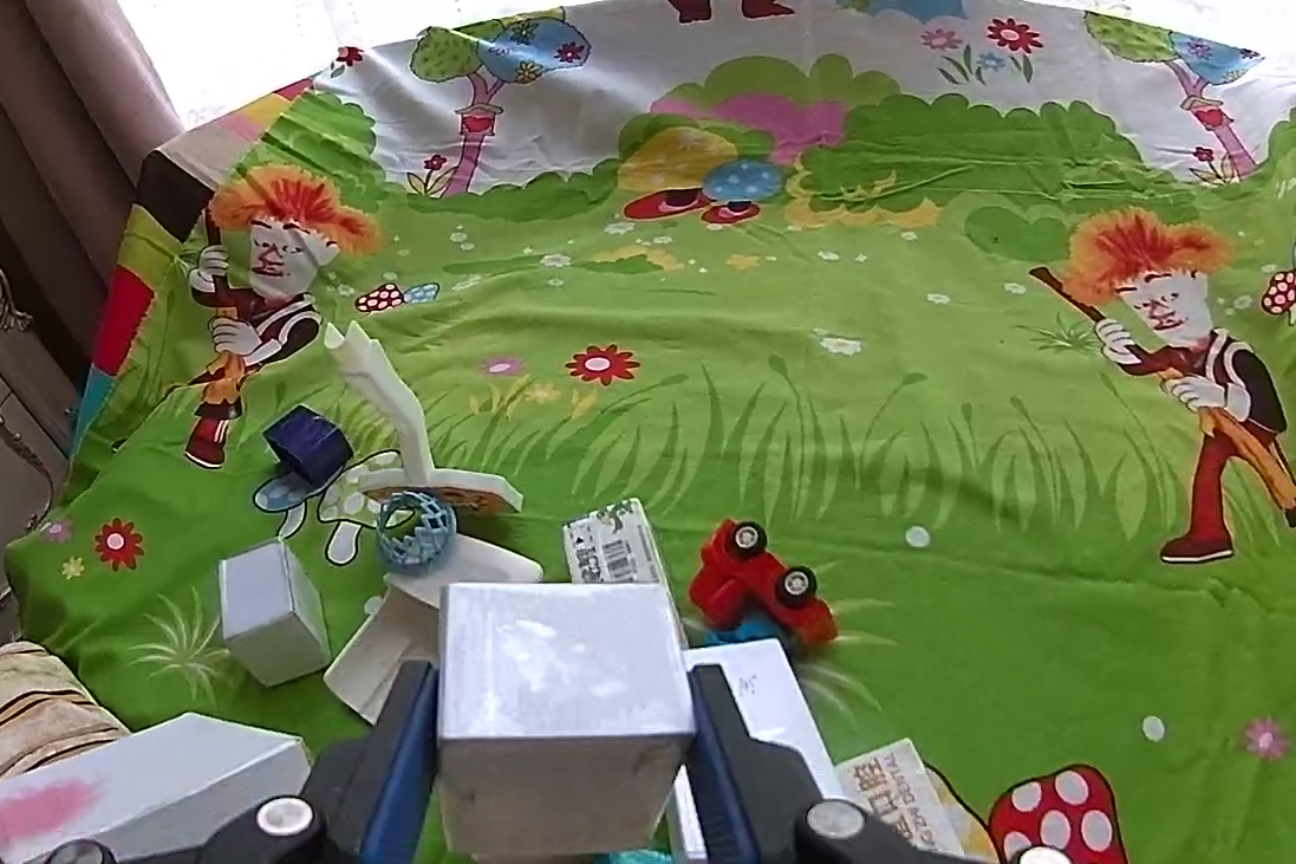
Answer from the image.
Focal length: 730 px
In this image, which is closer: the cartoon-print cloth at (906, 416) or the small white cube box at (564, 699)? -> the small white cube box
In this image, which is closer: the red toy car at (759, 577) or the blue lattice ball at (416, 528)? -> the red toy car
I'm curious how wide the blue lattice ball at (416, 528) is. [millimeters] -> 34 mm
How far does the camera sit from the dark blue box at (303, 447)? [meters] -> 0.362 m
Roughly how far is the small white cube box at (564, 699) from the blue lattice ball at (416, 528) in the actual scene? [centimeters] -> 18.2 cm
